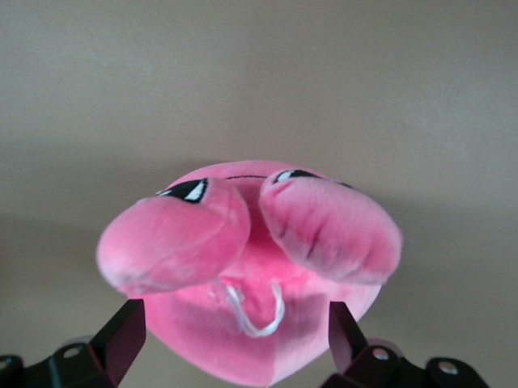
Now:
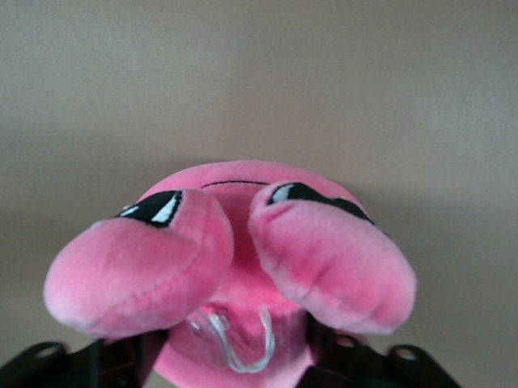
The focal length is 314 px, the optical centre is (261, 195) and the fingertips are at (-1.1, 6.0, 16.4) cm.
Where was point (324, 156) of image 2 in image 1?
[324, 157]
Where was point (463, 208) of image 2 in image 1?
[451, 204]
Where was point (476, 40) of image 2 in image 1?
[458, 51]
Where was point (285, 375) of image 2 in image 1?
[293, 345]
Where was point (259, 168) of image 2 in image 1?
[268, 166]
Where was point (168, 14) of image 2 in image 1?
[180, 29]
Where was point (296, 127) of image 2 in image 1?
[298, 131]
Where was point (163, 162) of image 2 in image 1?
[175, 165]
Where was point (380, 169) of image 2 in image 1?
[375, 168]
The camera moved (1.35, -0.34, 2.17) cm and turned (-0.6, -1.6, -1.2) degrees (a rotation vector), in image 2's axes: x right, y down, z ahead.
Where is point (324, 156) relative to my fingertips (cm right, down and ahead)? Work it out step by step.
In image 1: (324, 157)
Lens distortion: small
Without the rotation = (324, 157) rotated by (0.6, 1.6, 1.2) degrees = (334, 155)
Shift in x = 334 − 324 = 10 px
Pixels from centre = 334 − 261 = 73 px
Depth = (focal length × move right − pixels from centre × move ahead) ÷ shift = (314 × 1.35 − 73 × 2.17) ÷ 10 = (423.9 − 158.41) ÷ 10 = 265.49 ÷ 10 = 26.5 cm
Right of the camera = (x − centre x) × depth ÷ focal length = (324 − 261) × 26.5 ÷ 314 = 5.3 cm
Down from the camera = (y − centre y) × depth ÷ focal length = (156 − 195) × 26.5 ÷ 314 = -3.3 cm
Offset = (right, down, depth) − fingertips = (5.3, -3.3, 26.5) − (-1.1, 6.0, 16.4) = (6.4, -9.3, 10.1) cm
Is that point where the fingertips would close? no
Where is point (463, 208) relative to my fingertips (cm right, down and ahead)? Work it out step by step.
In image 1: (451, 204)
Lens distortion: small
Without the rotation = (451, 204) rotated by (0.6, 1.6, 1.2) degrees = (463, 205)
Shift in y = 205 − 208 = -3 px, too small to triangulate
Estimated depth ≈ 26.6 cm
Right of the camera ≈ 17.3 cm
Down from the camera ≈ 1.2 cm
Offset = (right, down, depth) − fingertips = (17.3, 1.2, 26.6) − (-1.1, 6.0, 16.4) = (18.4, -4.8, 10.2) cm
Is that point where the fingertips would close? no
